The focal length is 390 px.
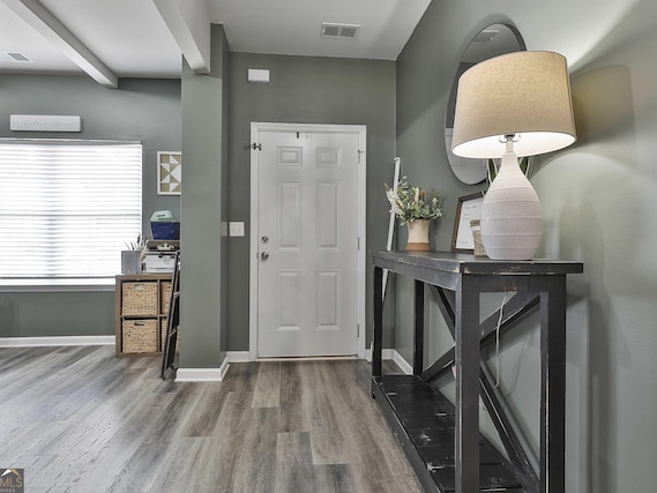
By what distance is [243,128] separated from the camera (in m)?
3.30

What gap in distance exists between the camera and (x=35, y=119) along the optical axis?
3.76 meters

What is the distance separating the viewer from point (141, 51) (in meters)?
3.34

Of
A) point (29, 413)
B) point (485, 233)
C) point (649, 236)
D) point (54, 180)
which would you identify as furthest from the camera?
point (54, 180)

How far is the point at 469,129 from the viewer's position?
48.6 inches

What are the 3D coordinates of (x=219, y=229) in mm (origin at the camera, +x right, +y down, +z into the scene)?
(-830, -132, 2947)

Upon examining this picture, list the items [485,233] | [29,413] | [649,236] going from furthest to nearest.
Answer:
[29,413]
[485,233]
[649,236]

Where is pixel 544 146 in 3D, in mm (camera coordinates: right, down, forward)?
(737, -343, 1345)

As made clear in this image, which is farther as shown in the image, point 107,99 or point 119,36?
point 107,99

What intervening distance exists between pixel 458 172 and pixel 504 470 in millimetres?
1424

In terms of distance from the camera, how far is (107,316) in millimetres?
3841

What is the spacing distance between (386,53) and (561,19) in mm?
2177

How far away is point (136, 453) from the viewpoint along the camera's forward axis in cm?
186

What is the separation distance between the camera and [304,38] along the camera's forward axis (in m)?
3.07

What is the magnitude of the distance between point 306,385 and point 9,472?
168 cm

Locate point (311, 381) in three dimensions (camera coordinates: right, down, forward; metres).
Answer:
(-0.13, 1.00, 2.87)

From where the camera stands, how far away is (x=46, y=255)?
12.5 ft

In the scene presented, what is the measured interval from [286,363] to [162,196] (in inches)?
82.3

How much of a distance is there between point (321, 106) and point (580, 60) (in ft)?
7.71

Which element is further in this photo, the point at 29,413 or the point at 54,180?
the point at 54,180

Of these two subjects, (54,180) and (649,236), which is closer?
(649,236)

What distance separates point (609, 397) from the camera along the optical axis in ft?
3.82

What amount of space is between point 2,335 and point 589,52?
4.96 metres
